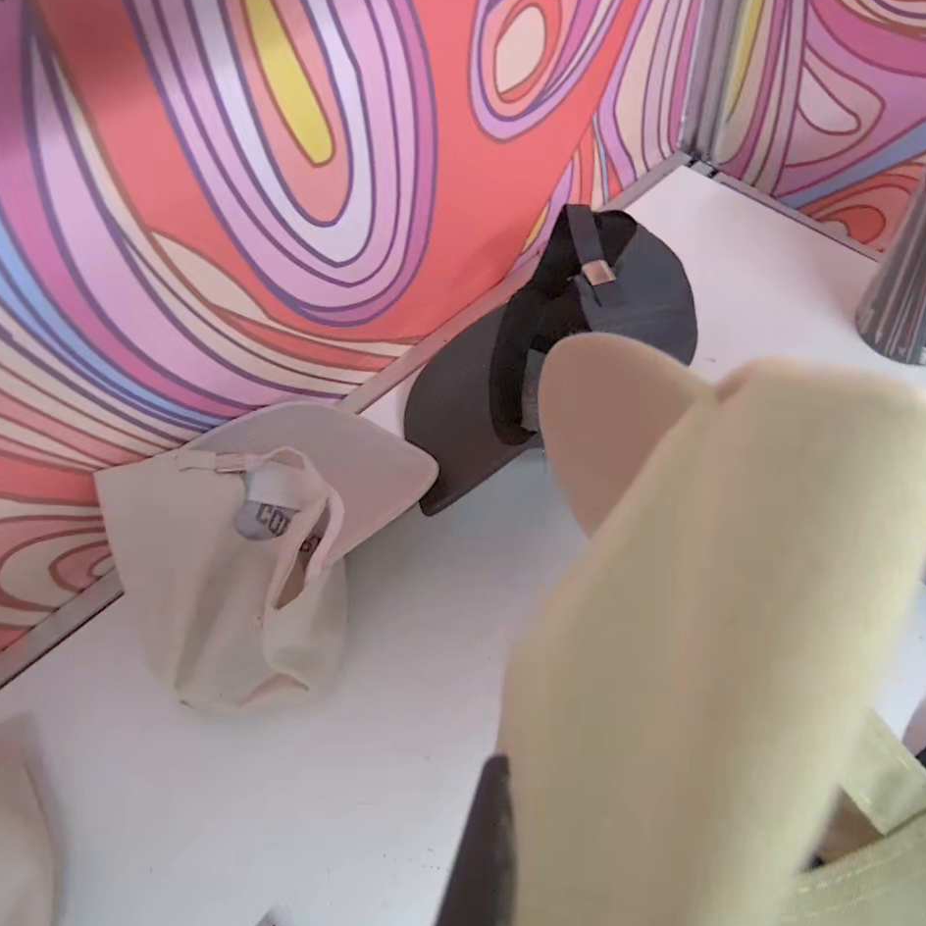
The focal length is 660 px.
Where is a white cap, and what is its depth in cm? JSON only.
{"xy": [234, 580], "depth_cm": 45.4}
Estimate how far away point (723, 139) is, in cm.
77.5
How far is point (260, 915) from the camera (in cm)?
35.7
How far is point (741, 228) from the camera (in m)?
0.68
